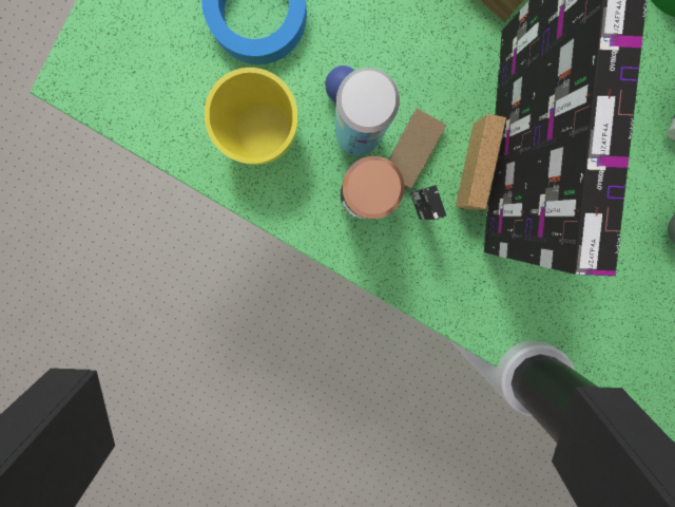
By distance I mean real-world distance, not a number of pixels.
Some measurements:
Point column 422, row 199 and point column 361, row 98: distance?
approx. 5 inches
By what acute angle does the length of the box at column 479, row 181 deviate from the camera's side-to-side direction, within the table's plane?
approx. 79°
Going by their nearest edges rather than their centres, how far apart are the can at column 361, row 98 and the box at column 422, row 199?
approx. 3 inches
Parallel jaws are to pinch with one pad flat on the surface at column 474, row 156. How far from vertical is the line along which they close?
approx. 89°
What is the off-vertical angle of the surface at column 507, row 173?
approx. 0°
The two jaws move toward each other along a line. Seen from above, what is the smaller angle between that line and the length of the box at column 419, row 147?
approx. 63°
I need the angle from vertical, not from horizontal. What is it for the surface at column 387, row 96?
approx. 90°
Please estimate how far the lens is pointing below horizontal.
approx. 84°
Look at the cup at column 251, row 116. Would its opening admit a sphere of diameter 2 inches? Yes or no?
yes
